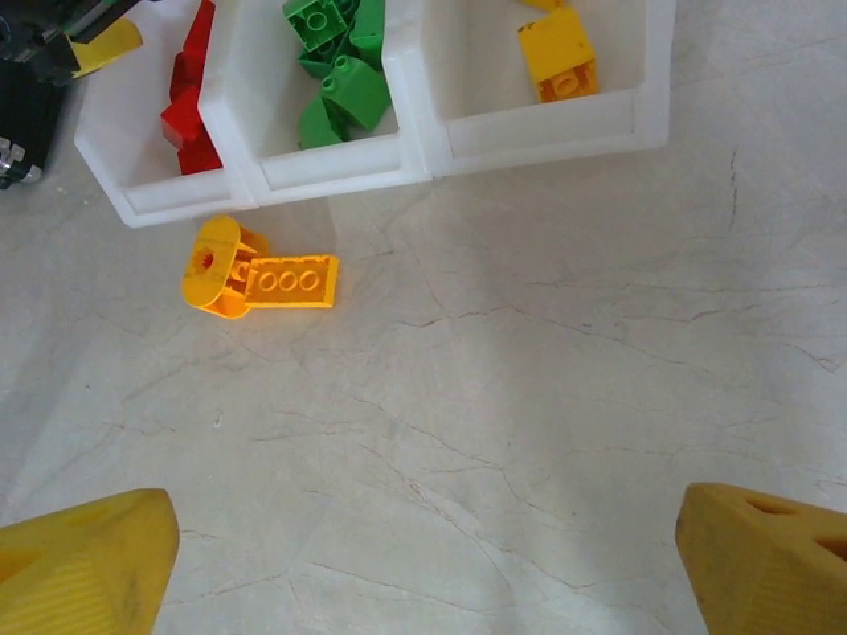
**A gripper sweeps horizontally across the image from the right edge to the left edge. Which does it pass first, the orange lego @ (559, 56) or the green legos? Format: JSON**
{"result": "the orange lego"}

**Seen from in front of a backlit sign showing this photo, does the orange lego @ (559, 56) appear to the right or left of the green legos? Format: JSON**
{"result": "right"}

